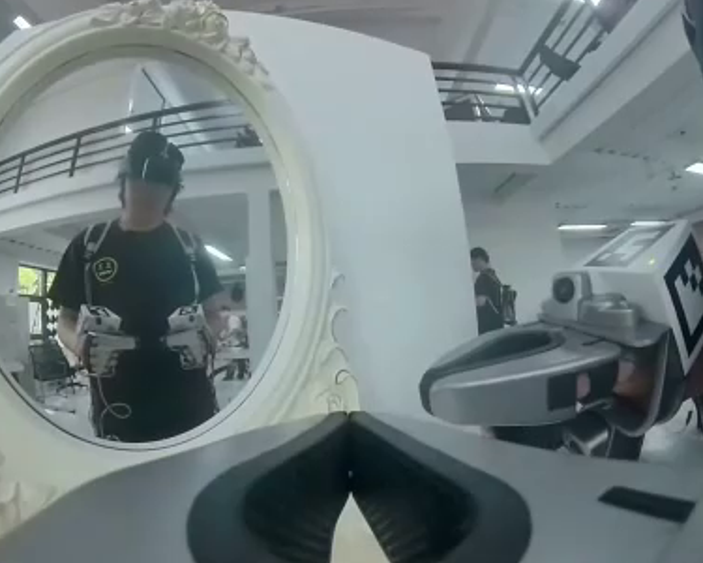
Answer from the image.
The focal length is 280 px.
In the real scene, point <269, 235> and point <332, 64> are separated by 78 centimetres, point to point.
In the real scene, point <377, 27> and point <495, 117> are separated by 259 centimetres, point to point.
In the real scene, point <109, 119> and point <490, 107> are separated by 375 centimetres, point to point.
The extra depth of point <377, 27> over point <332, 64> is 278 centimetres.
